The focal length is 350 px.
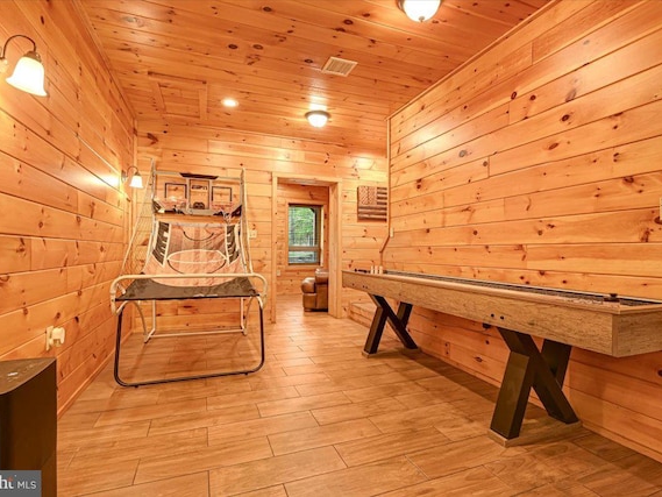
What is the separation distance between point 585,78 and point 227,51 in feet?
7.73

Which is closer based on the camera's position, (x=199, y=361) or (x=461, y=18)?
(x=461, y=18)

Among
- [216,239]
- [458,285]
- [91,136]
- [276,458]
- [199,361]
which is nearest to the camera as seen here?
[276,458]

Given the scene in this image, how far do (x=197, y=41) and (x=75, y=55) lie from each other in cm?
77

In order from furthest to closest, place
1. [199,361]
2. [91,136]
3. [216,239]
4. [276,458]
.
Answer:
[216,239] → [199,361] → [91,136] → [276,458]

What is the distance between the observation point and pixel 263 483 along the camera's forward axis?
1.42 m

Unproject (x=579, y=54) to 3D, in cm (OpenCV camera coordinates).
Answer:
(136, -107, 189)

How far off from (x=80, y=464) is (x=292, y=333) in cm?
256

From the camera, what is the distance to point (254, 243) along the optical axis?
4.42 m

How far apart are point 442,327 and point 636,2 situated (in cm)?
234

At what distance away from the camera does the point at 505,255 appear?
231 centimetres

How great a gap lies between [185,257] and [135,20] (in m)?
1.96

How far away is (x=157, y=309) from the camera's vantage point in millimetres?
4010

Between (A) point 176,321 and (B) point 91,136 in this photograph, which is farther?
(A) point 176,321

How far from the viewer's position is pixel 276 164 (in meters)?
4.53

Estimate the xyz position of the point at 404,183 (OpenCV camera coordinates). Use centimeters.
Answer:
(73, -65, 347)

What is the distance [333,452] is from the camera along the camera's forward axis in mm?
1639

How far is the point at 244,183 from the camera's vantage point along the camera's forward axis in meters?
4.26

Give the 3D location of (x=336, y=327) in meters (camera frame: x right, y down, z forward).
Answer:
(0.07, 0.97, 4.28)

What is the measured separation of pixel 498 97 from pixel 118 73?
3061mm

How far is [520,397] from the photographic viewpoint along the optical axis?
1.73 metres

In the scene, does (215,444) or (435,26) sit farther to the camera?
(435,26)

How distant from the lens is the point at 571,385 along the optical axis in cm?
194
